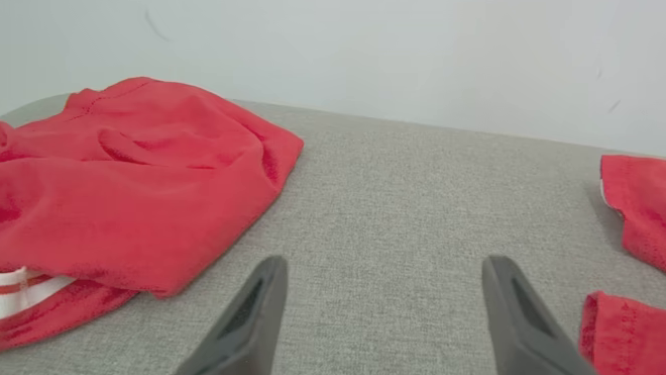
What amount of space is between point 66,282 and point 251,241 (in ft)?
0.277

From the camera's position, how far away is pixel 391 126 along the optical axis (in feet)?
1.366

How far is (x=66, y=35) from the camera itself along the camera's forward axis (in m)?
0.595

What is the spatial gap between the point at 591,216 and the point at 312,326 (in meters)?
0.197

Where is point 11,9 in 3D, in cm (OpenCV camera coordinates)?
(-36.3, -20.1, 58.9)

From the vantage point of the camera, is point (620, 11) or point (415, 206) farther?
point (620, 11)

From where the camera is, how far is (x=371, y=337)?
20.5cm

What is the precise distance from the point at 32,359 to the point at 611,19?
591 millimetres

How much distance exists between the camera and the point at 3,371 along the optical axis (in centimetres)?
18.6

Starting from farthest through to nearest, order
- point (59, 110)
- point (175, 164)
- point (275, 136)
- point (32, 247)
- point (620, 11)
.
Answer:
point (620, 11) → point (59, 110) → point (275, 136) → point (175, 164) → point (32, 247)

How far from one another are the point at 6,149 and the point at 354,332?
18.6cm

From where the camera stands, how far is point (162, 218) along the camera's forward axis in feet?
0.737

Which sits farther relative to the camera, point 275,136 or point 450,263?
point 275,136

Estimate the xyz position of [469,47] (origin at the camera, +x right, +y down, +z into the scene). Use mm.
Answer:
(153, -158, 553)

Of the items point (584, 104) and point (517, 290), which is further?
point (584, 104)

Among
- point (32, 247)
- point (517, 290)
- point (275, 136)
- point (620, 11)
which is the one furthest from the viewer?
point (620, 11)

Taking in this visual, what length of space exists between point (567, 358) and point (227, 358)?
54 mm

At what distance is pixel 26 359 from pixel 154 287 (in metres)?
0.052

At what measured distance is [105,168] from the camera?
241 millimetres

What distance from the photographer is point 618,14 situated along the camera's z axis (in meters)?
0.520

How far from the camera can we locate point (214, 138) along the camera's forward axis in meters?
0.325

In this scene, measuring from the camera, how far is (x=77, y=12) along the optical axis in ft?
1.912

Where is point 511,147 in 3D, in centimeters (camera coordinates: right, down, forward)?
(14.6, -3.4, 39.8)
